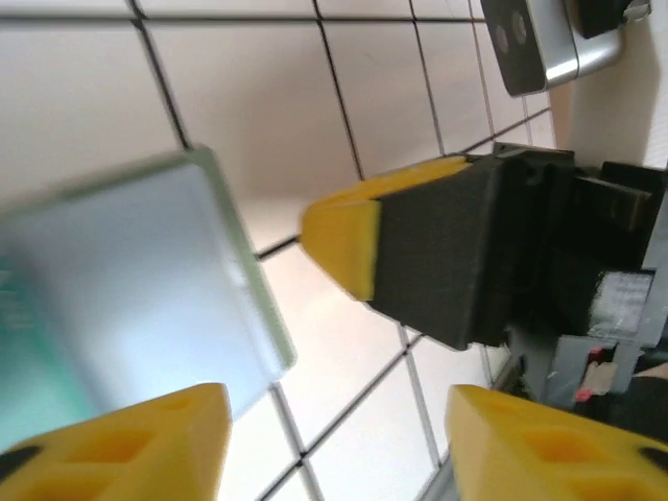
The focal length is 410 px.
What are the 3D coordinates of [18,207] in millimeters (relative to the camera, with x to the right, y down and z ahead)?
(-93, -14, 121)

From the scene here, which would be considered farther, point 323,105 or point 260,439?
point 323,105

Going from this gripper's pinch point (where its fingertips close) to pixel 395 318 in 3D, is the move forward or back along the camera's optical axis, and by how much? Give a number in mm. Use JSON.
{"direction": "forward", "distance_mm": 40}

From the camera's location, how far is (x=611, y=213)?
10.5cm

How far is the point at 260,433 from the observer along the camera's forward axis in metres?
0.182

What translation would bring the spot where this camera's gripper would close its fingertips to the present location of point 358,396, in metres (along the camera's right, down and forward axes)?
(0.013, 0.046, 0.137)

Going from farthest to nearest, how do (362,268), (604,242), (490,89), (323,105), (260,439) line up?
(490,89), (323,105), (260,439), (362,268), (604,242)

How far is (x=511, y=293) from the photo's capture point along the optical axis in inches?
5.11

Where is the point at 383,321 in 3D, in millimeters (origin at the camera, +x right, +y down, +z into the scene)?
(31, 42, 249)

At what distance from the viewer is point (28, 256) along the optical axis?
0.398 feet

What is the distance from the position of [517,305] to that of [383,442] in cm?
15.2

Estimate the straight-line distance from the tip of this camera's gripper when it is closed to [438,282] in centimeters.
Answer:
5.3

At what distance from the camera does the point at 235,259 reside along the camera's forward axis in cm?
17.3

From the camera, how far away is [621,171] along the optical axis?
11.2cm

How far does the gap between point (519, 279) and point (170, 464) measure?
0.109 m

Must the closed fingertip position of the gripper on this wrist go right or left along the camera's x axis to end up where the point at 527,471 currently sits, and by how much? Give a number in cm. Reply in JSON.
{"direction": "right", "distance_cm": 2.7}

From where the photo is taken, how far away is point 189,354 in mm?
155

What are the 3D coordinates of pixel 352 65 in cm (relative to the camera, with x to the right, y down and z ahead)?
(1.1, -10.6, 23.2)

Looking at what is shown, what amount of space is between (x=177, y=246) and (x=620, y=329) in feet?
0.465

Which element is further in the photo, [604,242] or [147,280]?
[147,280]

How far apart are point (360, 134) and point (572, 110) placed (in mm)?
117

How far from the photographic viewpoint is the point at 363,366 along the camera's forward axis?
0.770 feet

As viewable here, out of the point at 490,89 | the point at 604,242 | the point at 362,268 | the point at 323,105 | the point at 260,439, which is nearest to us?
the point at 604,242

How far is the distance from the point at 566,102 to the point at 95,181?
56.6 centimetres

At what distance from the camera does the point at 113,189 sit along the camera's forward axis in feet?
0.459

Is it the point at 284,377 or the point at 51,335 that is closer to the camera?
the point at 51,335

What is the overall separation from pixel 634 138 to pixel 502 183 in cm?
3.7
